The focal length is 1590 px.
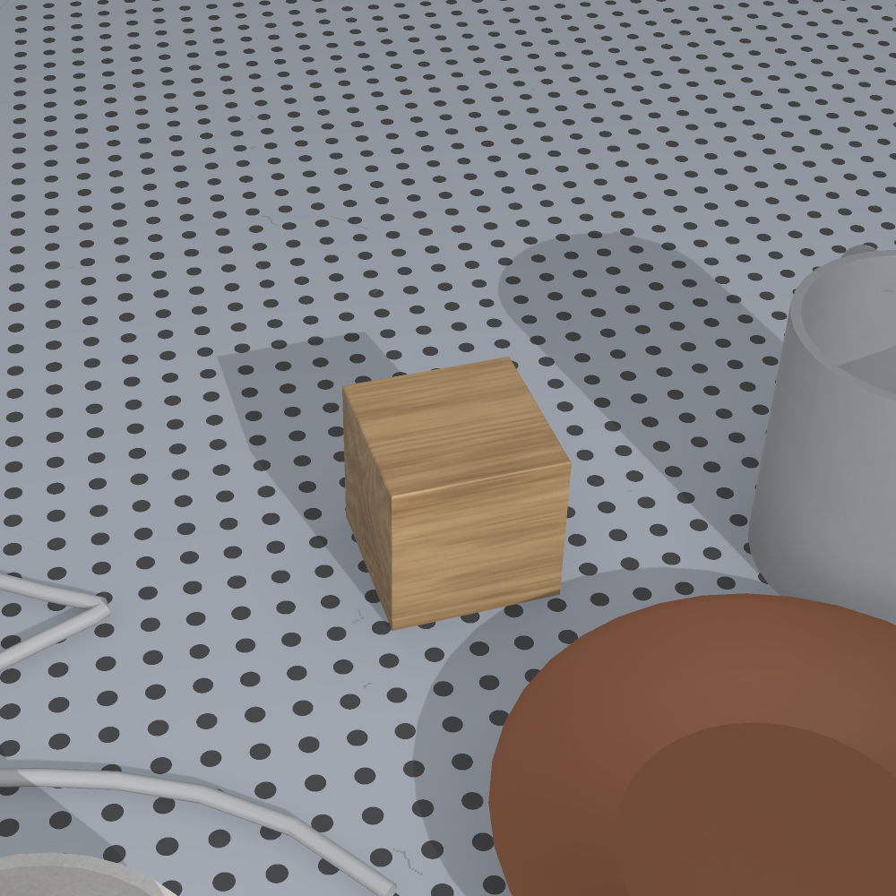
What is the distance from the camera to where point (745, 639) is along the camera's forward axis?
1.466 ft

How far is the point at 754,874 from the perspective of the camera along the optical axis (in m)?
0.40

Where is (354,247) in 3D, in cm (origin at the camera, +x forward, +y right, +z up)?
(62.9, -3.7, 7.9)

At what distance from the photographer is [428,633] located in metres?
0.47

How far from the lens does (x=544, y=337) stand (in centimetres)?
58.4

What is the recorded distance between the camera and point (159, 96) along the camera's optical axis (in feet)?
2.37

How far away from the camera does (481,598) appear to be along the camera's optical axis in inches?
18.54

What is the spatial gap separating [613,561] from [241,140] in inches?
11.73

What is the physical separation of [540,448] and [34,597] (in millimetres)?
157

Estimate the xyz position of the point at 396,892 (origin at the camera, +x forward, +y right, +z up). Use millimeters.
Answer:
(399, -13, -111)

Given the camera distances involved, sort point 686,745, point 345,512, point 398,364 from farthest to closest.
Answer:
1. point 398,364
2. point 345,512
3. point 686,745

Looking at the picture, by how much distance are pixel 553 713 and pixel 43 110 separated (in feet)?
1.38

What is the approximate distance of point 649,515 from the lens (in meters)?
0.51

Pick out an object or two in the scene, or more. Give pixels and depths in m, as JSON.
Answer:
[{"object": "cube", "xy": [454, 491], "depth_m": 0.440}]

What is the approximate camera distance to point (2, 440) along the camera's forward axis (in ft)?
1.75

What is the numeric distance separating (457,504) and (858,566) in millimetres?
117

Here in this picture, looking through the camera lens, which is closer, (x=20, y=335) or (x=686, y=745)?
(x=686, y=745)
